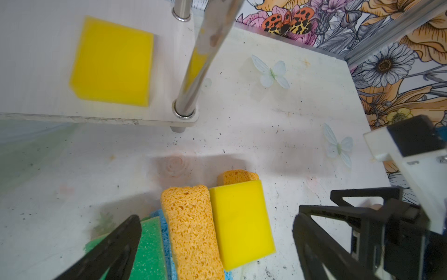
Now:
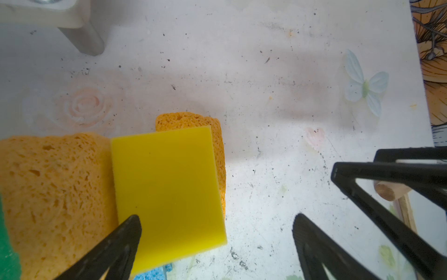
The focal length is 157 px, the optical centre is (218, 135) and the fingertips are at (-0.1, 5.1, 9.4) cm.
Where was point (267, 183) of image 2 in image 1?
[285, 217]
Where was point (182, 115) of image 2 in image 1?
[237, 171]
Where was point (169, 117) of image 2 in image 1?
[231, 172]
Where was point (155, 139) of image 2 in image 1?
[234, 188]
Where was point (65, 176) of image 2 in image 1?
[194, 209]
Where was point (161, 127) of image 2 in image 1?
[226, 179]
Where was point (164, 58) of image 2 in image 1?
[218, 133]
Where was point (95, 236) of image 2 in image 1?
[210, 245]
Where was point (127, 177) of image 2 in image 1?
[223, 210]
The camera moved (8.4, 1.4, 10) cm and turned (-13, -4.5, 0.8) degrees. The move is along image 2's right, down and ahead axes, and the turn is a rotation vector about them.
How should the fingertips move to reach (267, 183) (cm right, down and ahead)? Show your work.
Match in image 1: (285, 217)
Lens distortion: small
Corrected for the turn = (285, 217) rotated by (13, 4.5, -0.8) degrees = (294, 177)
Shift in x = 294 - 267 = 27 px
Pixels from centre = 294 - 218 = 76 px
Depth = (focal length × move right - pixels from centre × move ahead) / shift = (157 × 8.4 - 76 × 10) / 27 = (1318.8 - 760) / 27 = 558.8 / 27 = 20.7 cm
Right of the camera ≈ 6.6 cm
Down from the camera ≈ 5.9 cm
From the fingertips = (right, down, depth) - fingertips = (6.6, 5.9, 20.7) - (-0.1, 5.1, 9.4) = (6.7, 0.8, 11.3) cm
Between the fingers? no
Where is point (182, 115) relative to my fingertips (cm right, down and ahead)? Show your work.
Match in image 1: (237, 171)
Lens distortion: small
Corrected for the turn = (237, 171) rotated by (13, 4.5, -0.8) degrees = (249, 135)
Shift in x = 249 - 182 = 67 px
Pixels from centre = 249 - 218 = 31 px
Depth = (focal length × move right - pixels from centre × move ahead) / shift = (157 × 8.4 - 31 × 10) / 67 = (1318.8 - 310) / 67 = 1008.8 / 67 = 15.1 cm
Right of the camera ≈ -3.4 cm
Down from the camera ≈ -1.7 cm
From the fingertips = (right, down, depth) - fingertips = (-3.4, -1.7, 15.1) - (-0.1, 5.1, 9.4) = (-3.3, -6.8, 5.7) cm
Between the fingers? no
